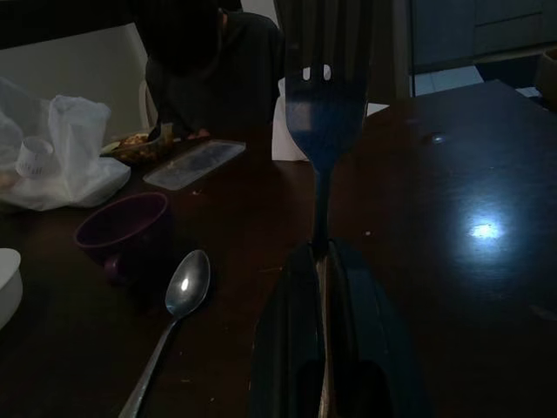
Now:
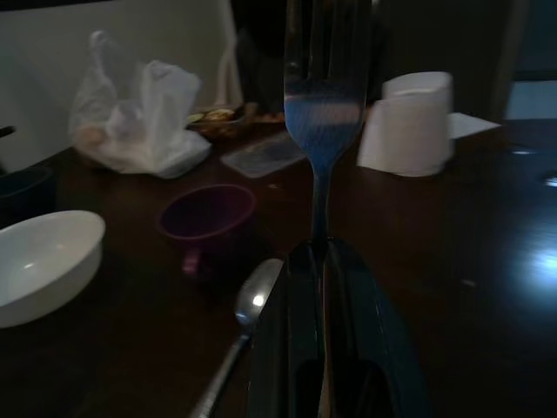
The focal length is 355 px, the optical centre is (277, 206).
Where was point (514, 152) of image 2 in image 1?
[405, 124]
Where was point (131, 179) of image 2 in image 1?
[53, 215]
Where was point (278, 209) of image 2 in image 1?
[201, 211]
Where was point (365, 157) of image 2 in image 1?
[274, 151]
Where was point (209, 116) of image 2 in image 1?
[126, 142]
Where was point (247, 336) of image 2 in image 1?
[175, 322]
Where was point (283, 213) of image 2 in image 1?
[206, 214]
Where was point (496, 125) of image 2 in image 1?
[386, 106]
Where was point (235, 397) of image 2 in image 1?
[169, 376]
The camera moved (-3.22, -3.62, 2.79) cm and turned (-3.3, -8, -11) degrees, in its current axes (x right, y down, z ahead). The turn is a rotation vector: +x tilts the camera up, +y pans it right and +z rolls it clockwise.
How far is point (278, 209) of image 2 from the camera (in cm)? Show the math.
Match in image 1: (201, 211)
Lens distortion: small
Corrected for the turn = (201, 211) rotated by (3.3, 8, 11) degrees = (254, 181)
Parallax in y = 181 - 209 = -28 px
Pixels from centre = 181 - 206 = -25 px
Depth = (focal length · move down - pixels from centre · move ahead) / parallax = (355 · (-3.62) - (-25) · 2.79) / (-28) = (-1285.1 - (-69.75)) / (-28) = -1215.35 / (-28) = 43.4 cm
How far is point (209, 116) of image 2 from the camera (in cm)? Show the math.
Match in image 1: (126, 142)
Lens distortion: small
Corrected for the turn = (126, 142) rotated by (3.3, 8, 11) degrees = (196, 102)
Parallax in y = 102 - 116 = -14 px
Pixels from centre = 102 - 206 = -104 px
Depth = (focal length · move down - pixels from centre · move ahead) / parallax = (355 · (-3.62) - (-104) · 2.79) / (-14) = (-1285.1 - (-290.16)) / (-14) = -994.94 / (-14) = 71.1 cm
